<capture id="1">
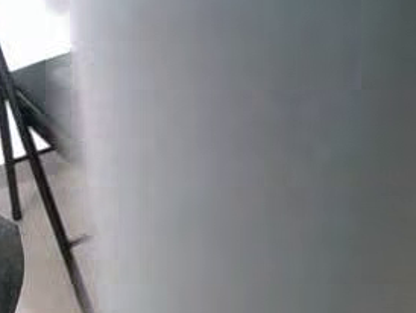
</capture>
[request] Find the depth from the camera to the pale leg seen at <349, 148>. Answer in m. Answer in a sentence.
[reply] The pale leg seen at <349, 148> lies at roughly 0.050 metres from the camera.
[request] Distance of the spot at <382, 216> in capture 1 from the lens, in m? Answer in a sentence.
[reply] The spot at <382, 216> in capture 1 is at a depth of 0.052 metres.
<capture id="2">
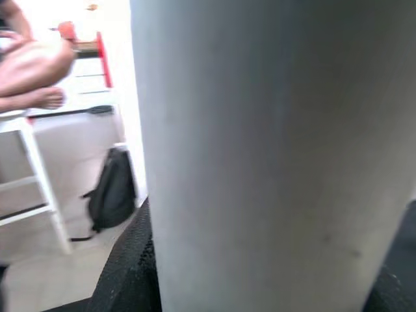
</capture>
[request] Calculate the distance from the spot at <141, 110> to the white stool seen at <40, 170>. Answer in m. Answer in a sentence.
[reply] The segment joining the spot at <141, 110> and the white stool seen at <40, 170> has a length of 1.069 metres.
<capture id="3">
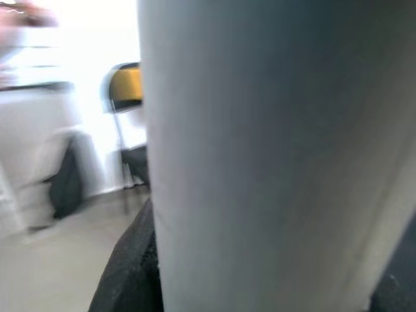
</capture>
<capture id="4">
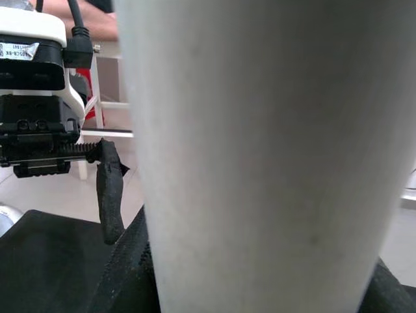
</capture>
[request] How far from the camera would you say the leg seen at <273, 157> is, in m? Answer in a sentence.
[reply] The distance between the lens and the leg seen at <273, 157> is 0.047 metres.
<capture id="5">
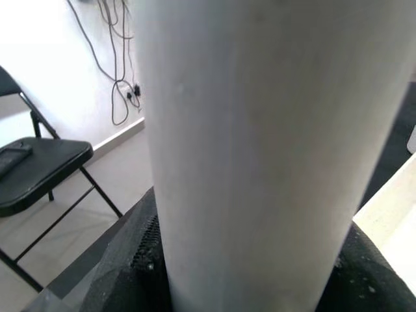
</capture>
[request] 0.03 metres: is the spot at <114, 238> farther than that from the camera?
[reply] Yes.
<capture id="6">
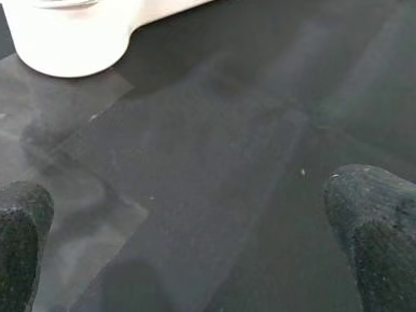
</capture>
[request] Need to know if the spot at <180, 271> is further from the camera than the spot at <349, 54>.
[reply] No.
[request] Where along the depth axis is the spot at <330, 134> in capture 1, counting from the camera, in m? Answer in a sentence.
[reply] The depth of the spot at <330, 134> in capture 1 is 0.050 metres.
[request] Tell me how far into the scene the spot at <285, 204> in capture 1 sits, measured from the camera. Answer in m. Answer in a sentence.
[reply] The distance from the camera to the spot at <285, 204> in capture 1 is 0.052 metres.
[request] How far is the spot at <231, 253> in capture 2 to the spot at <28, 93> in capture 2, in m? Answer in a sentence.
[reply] The straight-line distance between the spot at <231, 253> in capture 2 and the spot at <28, 93> in capture 2 is 1.009 metres.
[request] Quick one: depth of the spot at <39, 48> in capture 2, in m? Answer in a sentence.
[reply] The camera's distance to the spot at <39, 48> in capture 2 comes out to 0.866 metres.
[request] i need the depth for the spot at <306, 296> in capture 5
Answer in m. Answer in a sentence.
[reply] Looking through the camera, the spot at <306, 296> in capture 5 is about 0.060 metres away.
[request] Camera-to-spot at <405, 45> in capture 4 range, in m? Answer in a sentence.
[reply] The camera's distance to the spot at <405, 45> in capture 4 comes out to 0.039 metres.
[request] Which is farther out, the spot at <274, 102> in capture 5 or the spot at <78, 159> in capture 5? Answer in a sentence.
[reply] Depth comparison of the spot at <274, 102> in capture 5 and the spot at <78, 159> in capture 5: the farther is the spot at <78, 159> in capture 5.
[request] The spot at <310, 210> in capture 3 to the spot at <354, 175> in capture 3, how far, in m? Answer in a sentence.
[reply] distance from the spot at <310, 210> in capture 3 to the spot at <354, 175> in capture 3 is roughly 0.011 metres
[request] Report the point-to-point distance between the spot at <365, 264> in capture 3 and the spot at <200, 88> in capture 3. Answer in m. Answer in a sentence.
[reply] From the spot at <365, 264> in capture 3 to the spot at <200, 88> in capture 3 it is 0.056 metres.
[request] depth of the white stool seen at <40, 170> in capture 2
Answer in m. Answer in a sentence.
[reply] The z-distance from the camera to the white stool seen at <40, 170> in capture 2 is 0.950 metres.
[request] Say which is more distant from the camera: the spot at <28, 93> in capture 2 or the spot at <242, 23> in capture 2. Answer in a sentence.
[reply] Of the pair the spot at <28, 93> in capture 2 and the spot at <242, 23> in capture 2, the one farther out is the spot at <28, 93> in capture 2.
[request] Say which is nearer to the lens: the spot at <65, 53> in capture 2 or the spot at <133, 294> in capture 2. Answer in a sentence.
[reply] Of the spot at <65, 53> in capture 2 and the spot at <133, 294> in capture 2, the shallower in depth is the spot at <133, 294> in capture 2.
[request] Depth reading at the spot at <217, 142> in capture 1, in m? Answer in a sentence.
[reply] The distance between the lens and the spot at <217, 142> in capture 1 is 0.051 metres.
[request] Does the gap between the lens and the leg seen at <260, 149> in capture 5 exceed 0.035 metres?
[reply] Yes.
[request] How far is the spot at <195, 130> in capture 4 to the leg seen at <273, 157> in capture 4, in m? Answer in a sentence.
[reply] As the crow flies, the spot at <195, 130> in capture 4 to the leg seen at <273, 157> in capture 4 is 0.015 metres.
